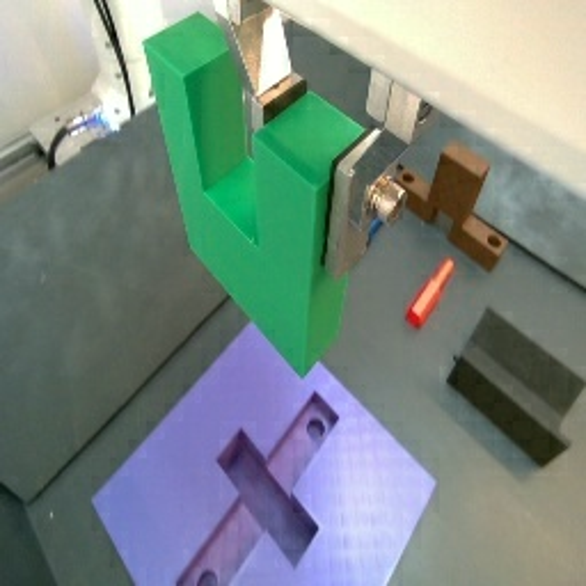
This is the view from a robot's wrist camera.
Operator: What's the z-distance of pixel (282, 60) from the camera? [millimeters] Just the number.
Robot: 131
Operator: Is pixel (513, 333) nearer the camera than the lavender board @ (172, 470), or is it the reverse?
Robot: lavender board @ (172, 470)
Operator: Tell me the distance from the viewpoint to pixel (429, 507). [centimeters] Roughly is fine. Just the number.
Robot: 38
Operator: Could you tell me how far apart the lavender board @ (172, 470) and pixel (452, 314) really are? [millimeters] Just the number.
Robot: 384
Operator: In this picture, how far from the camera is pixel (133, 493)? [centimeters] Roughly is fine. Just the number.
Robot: 33
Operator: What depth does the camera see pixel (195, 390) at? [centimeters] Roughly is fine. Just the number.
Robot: 38
